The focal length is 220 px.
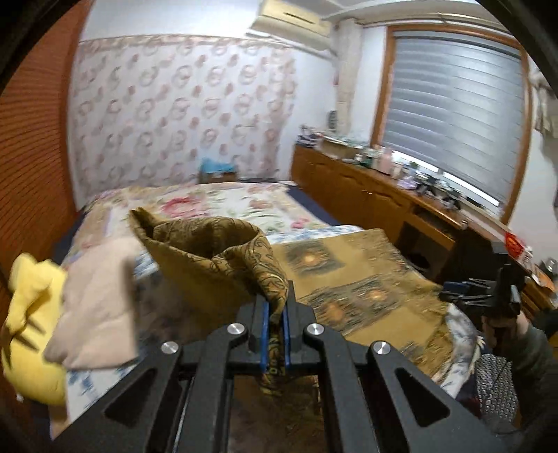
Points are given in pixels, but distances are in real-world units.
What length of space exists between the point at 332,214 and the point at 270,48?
1.836 metres

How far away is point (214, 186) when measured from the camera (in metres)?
1.438

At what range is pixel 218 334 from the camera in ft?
0.246

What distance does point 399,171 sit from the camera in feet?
5.000

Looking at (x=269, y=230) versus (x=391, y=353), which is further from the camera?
(x=269, y=230)

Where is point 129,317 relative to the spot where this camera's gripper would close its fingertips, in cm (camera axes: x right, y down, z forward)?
(-19.5, 7.9, 8.8)

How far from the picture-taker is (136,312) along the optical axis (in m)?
0.234

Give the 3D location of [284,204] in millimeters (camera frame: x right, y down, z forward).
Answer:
(49, -178, 1361)

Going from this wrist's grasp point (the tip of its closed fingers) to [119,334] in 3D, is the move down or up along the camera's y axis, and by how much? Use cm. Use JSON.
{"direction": "down", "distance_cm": 9.3}

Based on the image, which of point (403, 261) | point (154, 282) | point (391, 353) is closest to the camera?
point (391, 353)

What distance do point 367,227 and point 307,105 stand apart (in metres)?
1.560

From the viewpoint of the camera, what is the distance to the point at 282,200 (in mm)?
1405

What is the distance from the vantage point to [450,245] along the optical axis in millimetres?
1006

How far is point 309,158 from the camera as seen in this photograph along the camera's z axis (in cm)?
215.5

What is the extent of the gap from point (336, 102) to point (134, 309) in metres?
2.550

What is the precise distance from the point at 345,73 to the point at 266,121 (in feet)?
3.399

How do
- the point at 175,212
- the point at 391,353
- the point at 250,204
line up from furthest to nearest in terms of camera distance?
the point at 250,204 > the point at 175,212 > the point at 391,353

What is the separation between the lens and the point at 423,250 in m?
1.484

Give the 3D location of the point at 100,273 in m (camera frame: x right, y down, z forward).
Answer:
(-0.260, 0.060, 0.232)

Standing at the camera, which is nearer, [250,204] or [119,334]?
[119,334]

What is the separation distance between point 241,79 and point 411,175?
1779 millimetres

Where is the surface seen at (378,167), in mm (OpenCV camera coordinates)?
(920, -586, 1724)

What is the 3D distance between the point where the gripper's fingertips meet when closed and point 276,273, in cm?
2.1

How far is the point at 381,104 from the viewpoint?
1670mm

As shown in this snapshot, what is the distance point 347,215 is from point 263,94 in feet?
4.755

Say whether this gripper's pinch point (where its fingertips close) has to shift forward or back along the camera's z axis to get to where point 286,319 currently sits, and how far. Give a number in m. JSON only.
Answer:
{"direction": "back", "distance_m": 0.039}

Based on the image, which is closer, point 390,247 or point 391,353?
point 391,353
